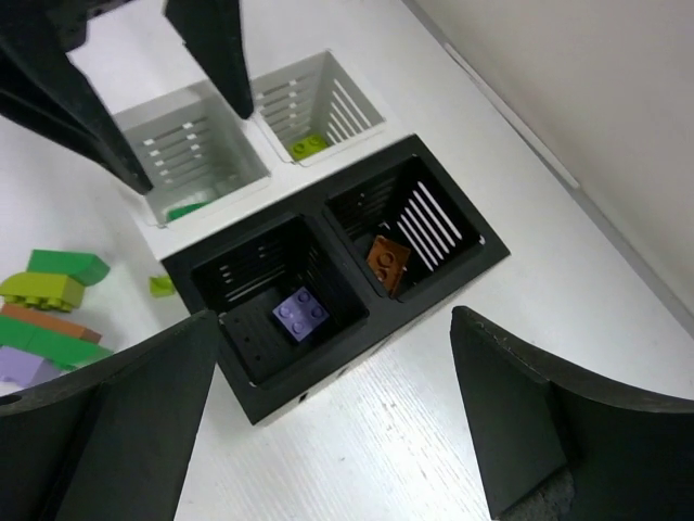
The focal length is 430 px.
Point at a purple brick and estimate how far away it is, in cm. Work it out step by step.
Location: (299, 314)
Opposite edges: (284, 327), (316, 300)
Size in pixels = sqrt((316 - 284)^2 + (327 - 300)^2) = 42 px
Real size: about 3.1 cm
Depth = focal length * real size / size in pixels = 430 * 3.1 / 42 = 31.7 cm
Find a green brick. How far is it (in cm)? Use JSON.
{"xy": [85, 268], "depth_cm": 33.6}
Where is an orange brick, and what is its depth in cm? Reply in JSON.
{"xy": [39, 319], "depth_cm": 31.7}
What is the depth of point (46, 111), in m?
0.199
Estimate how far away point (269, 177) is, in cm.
27.3
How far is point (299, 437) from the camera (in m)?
0.338
